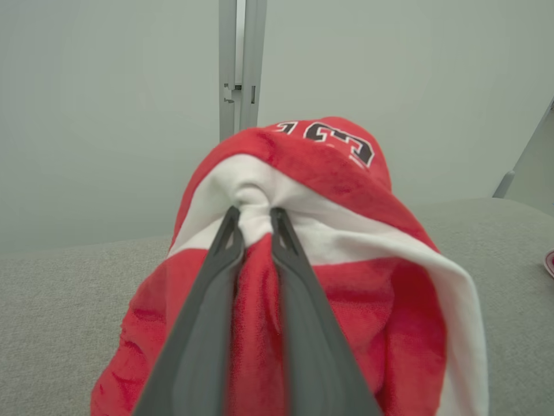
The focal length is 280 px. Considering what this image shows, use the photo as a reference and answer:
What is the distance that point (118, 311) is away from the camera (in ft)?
0.850

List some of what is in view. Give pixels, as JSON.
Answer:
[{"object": "garment", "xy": [339, 278]}]

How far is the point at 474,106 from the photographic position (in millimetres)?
801

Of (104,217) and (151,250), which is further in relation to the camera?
(104,217)

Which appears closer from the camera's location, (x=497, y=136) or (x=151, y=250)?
(x=151, y=250)

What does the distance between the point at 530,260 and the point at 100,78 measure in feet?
2.390

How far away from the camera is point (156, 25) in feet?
1.479

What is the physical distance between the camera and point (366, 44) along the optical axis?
0.592 metres

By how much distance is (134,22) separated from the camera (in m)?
0.436

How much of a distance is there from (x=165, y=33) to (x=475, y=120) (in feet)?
2.759

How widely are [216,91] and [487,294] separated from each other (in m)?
0.532

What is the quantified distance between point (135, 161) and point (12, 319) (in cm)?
39.4

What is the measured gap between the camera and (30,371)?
0.203 metres

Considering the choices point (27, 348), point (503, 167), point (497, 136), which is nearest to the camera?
point (27, 348)

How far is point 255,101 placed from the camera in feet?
1.898

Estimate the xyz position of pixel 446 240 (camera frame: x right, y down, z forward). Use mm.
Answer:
(240, 46, 426)

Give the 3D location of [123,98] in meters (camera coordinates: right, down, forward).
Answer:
(-0.288, -0.206, 0.493)

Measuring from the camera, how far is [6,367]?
0.202m
